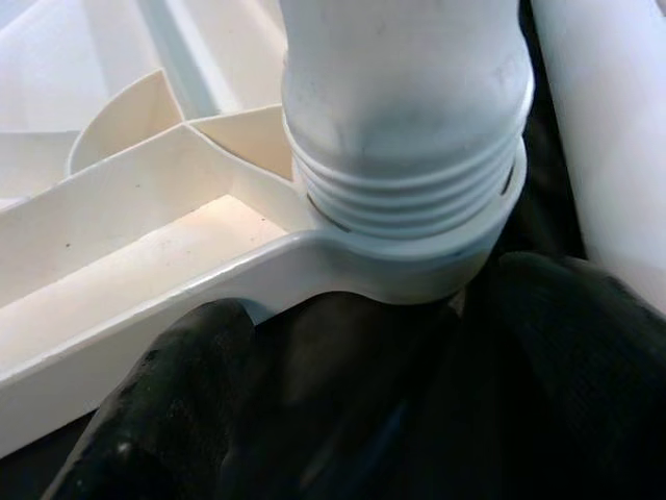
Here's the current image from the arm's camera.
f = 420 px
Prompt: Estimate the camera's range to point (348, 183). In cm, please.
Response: It's roughly 7.0 centimetres from the lens.

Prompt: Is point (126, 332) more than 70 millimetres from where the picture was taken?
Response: Yes

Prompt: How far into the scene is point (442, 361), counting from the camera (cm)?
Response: About 10.3 centimetres from the camera.

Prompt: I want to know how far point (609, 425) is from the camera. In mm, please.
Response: Roughly 64 millimetres from the viewpoint.

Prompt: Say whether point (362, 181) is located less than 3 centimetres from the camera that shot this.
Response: No

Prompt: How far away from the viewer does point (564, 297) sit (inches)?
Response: Looks like 2.9 inches.

